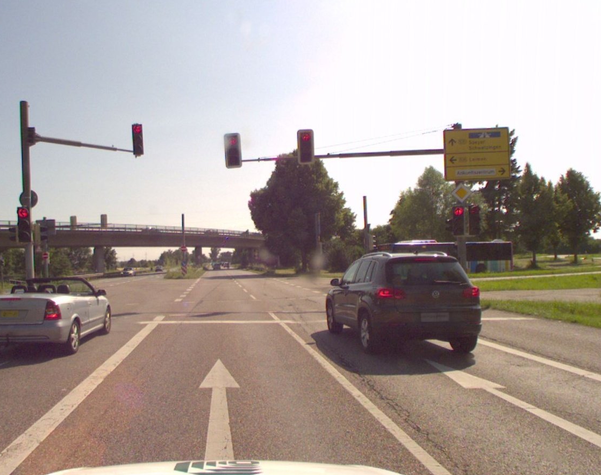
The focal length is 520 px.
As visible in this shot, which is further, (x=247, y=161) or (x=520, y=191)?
(x=520, y=191)

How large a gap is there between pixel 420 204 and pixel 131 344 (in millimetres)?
50626

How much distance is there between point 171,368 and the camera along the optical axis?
7249 mm

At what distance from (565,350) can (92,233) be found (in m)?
70.1

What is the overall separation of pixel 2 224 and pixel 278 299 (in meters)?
51.6

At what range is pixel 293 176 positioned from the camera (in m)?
61.3

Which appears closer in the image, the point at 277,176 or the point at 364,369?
the point at 364,369

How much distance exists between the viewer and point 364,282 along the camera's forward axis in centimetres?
947

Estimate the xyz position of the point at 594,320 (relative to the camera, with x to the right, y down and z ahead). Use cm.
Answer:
(658, 191, 1333)

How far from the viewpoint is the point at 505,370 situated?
7.68m

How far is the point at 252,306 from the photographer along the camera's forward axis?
1789 cm

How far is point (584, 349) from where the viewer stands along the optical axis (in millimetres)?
9517

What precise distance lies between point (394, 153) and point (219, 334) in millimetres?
13363

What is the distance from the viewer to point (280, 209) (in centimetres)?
6183

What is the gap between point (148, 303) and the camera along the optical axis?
19399mm

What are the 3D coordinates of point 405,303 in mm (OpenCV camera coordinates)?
(1515, 1010, 8362)

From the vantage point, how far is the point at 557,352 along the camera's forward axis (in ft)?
30.4

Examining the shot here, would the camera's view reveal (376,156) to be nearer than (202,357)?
No

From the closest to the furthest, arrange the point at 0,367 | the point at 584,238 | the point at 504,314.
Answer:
the point at 0,367 < the point at 504,314 < the point at 584,238

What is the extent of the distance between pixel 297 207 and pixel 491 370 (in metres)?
54.3

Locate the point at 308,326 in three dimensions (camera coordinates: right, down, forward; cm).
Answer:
(10, 206, 1239)

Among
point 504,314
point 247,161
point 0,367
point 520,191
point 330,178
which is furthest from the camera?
point 520,191

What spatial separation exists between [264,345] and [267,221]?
52.7m
